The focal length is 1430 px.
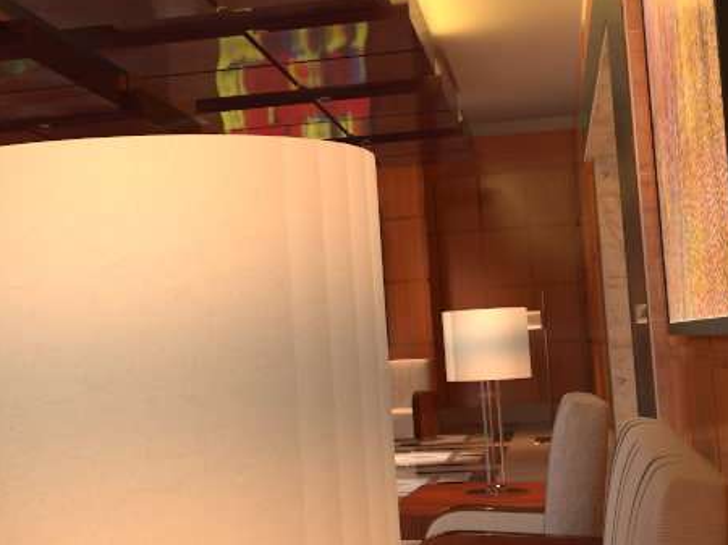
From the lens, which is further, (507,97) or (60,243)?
(507,97)

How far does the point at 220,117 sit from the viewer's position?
42.1 ft

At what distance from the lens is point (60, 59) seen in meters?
10.4

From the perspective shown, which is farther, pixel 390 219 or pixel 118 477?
pixel 390 219

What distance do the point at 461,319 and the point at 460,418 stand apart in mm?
14643

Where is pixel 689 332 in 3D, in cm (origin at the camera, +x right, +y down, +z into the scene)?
(90, 16, 410)

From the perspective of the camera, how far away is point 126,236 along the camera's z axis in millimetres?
771

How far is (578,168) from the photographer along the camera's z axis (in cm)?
1745

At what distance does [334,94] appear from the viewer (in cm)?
1242

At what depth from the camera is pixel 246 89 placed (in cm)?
1157

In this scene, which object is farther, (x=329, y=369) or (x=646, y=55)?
(x=646, y=55)

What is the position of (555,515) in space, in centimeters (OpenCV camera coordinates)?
(55, 71, 431)

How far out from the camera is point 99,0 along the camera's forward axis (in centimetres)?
834

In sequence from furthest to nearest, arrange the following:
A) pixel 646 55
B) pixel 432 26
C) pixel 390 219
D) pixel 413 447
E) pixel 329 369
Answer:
pixel 390 219 > pixel 413 447 > pixel 432 26 > pixel 646 55 > pixel 329 369

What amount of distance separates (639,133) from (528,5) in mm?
7514

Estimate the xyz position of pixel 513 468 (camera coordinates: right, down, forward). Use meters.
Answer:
(1.31, 1.74, 13.05)

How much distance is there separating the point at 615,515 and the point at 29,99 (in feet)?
29.8

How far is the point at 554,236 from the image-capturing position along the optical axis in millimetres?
20156

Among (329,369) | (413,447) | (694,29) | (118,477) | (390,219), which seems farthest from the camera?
(390,219)

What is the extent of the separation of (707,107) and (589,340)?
1620 centimetres

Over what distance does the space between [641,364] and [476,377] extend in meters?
1.24

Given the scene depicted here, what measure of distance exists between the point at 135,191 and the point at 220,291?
73 millimetres

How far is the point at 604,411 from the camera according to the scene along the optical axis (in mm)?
4270
